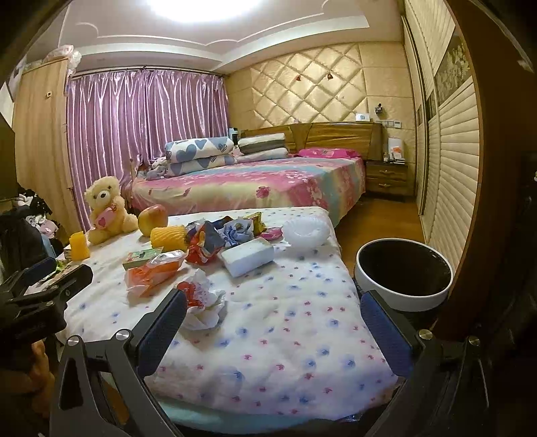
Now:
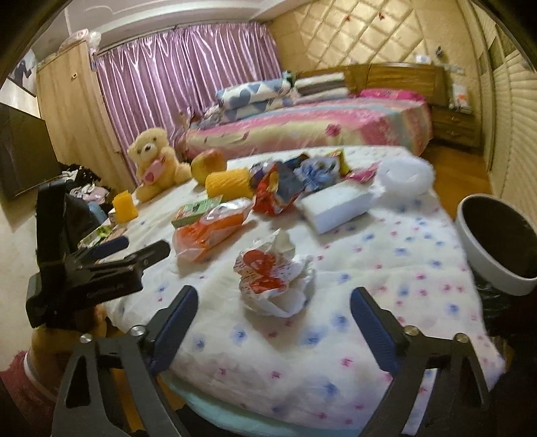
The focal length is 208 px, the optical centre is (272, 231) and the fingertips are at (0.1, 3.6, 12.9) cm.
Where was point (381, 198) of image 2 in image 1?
[285, 250]
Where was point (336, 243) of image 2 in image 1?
[245, 283]
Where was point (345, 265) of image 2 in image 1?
[250, 298]
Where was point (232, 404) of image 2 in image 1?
[172, 397]
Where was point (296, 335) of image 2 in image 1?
[212, 342]
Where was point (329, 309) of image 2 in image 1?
[235, 325]
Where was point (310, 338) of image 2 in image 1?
[222, 343]
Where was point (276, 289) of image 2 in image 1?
[196, 306]
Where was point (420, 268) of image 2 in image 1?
[308, 297]
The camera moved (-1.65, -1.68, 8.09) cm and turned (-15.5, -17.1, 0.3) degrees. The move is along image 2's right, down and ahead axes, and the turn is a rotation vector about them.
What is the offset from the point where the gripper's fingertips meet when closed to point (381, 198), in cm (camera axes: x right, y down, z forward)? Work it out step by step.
Match in image 1: (285, 250)
Lens distortion: too large to triangulate
Depth ≈ 23.5 cm
Right of the camera ≈ 13.8 cm
Down from the camera ≈ -4.1 cm
Offset = (right, down, depth) - fingertips = (13.8, -4.1, 23.5) - (0.1, 3.6, 12.9) = (13.7, -7.7, 10.6) cm
Would the fingertips close on that exact spot? no
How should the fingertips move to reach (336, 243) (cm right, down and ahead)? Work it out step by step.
Match in image 1: (245, 283)
Lens distortion: too large to triangulate
Depth ≈ 20.0 cm
Right of the camera ≈ 6.3 cm
Down from the camera ≈ 1.2 cm
Offset = (right, down, depth) - fingertips = (6.3, 1.2, 20.0) - (0.1, 3.6, 12.9) = (6.2, -2.4, 7.1) cm
Would the fingertips close on that exact spot? no
